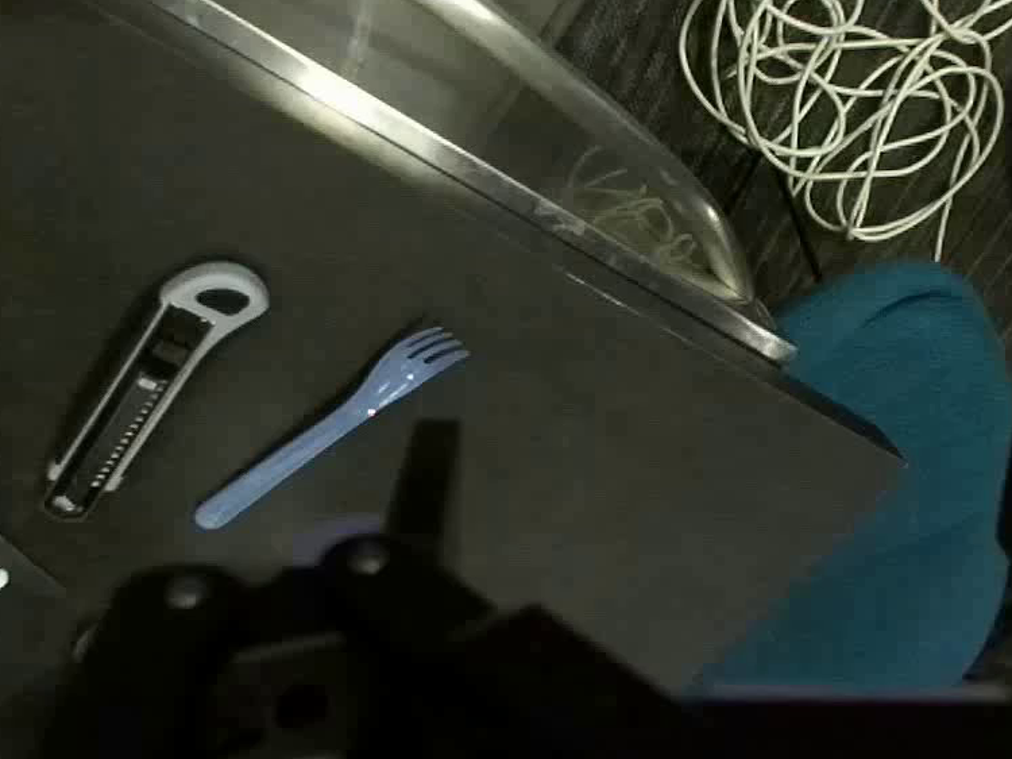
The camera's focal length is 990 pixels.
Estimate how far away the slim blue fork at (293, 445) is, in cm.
50.3
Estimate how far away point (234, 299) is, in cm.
43.6
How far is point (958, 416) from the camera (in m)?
1.208
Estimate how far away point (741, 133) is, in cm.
139.6
